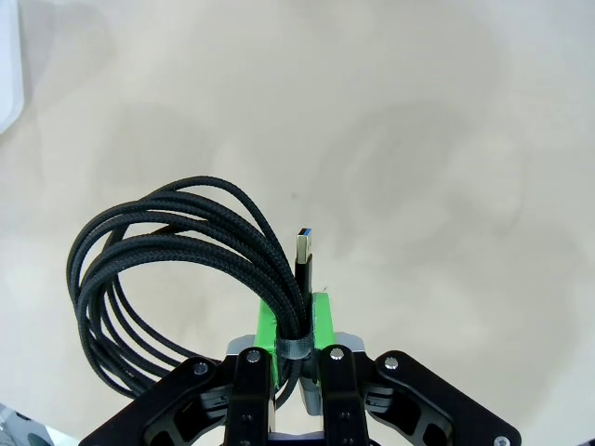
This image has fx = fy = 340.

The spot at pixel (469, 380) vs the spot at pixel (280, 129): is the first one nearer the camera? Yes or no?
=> no
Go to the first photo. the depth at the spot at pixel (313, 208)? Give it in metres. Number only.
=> 0.258
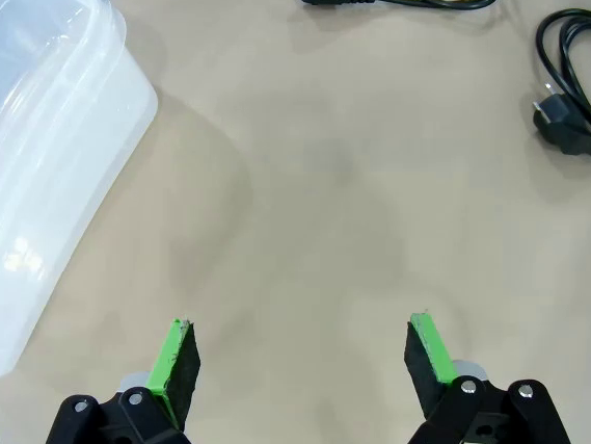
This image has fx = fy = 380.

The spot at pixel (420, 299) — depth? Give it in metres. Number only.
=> 0.232
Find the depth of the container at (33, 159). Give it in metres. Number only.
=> 0.163
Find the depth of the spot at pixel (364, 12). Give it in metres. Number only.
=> 0.263
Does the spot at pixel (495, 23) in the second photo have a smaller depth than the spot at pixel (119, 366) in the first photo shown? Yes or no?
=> no
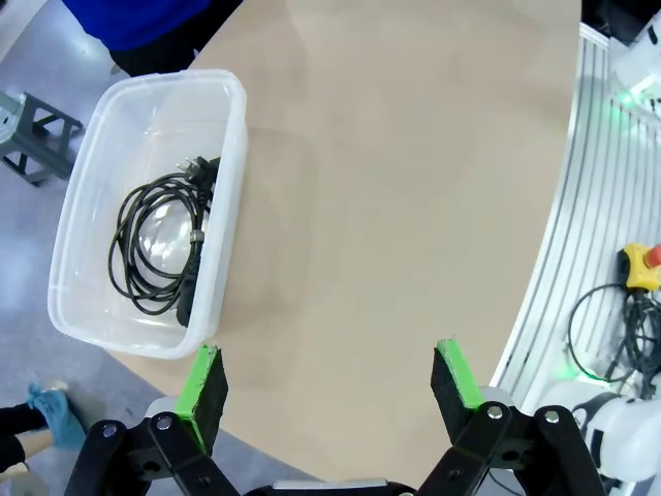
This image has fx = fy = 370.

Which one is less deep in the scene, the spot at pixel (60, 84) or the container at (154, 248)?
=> container at (154, 248)
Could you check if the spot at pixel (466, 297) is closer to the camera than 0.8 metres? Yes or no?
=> yes
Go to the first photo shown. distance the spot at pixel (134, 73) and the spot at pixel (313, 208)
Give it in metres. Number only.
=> 0.189
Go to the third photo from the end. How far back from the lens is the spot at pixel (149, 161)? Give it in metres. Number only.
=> 0.255
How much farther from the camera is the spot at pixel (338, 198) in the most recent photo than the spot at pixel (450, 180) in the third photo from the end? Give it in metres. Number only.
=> 0.229
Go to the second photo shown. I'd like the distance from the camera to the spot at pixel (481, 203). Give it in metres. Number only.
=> 0.234
